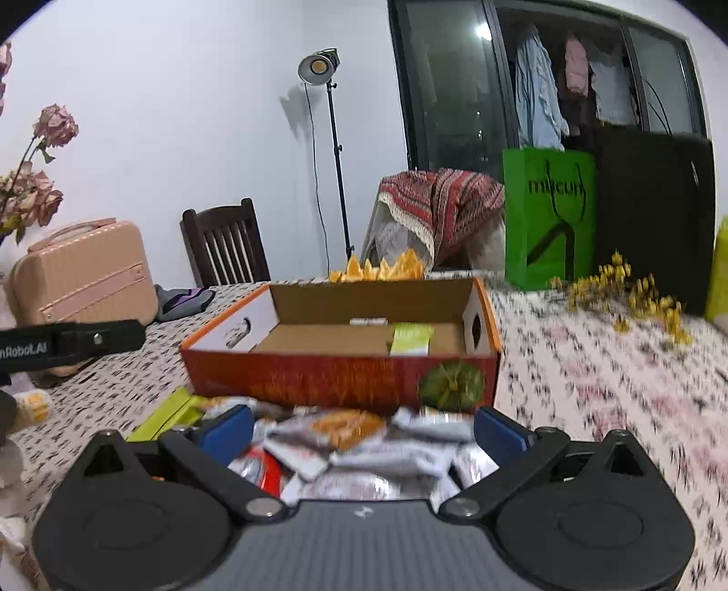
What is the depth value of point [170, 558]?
The depth is 3.7 cm.
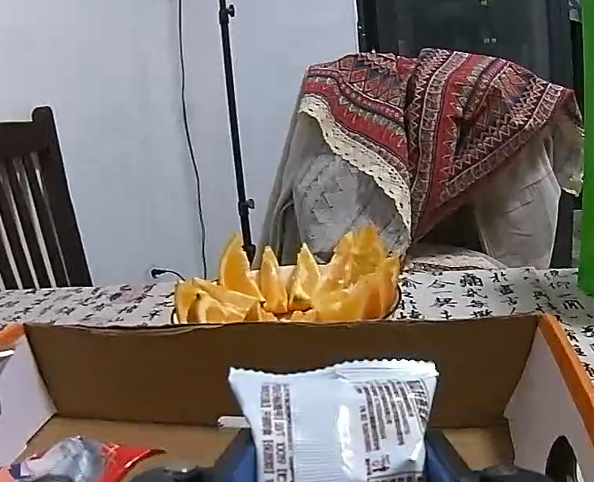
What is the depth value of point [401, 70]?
The depth is 112.4 cm.
